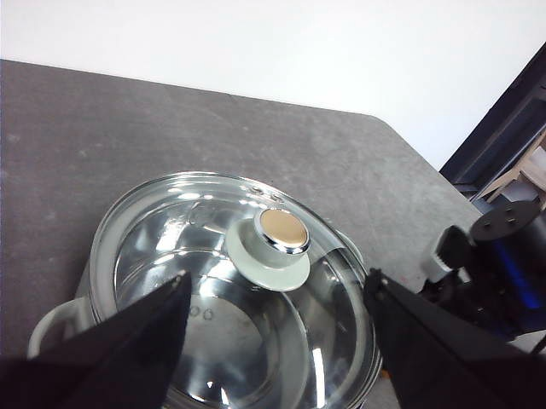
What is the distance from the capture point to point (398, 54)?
1032mm

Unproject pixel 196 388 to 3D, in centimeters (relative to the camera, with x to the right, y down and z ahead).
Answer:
(-7.4, 16.5, 34.9)

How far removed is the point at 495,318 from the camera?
324 mm

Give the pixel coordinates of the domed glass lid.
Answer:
[205, 229]

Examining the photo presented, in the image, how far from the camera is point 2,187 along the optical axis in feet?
1.436

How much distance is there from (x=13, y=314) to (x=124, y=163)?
260 millimetres

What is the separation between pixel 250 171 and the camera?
2.210ft

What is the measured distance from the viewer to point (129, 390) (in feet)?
0.288

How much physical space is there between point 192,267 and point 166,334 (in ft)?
0.963

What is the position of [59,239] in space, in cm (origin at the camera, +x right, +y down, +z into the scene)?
(-23.7, 3.8, 41.9)

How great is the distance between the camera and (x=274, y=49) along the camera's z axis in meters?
0.839

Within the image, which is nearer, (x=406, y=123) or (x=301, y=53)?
(x=301, y=53)

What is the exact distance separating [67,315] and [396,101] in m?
1.112

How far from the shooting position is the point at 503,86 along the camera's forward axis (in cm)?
138.9

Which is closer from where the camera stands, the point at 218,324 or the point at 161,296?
the point at 161,296

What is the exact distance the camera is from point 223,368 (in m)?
0.373

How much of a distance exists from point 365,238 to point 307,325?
0.329 meters
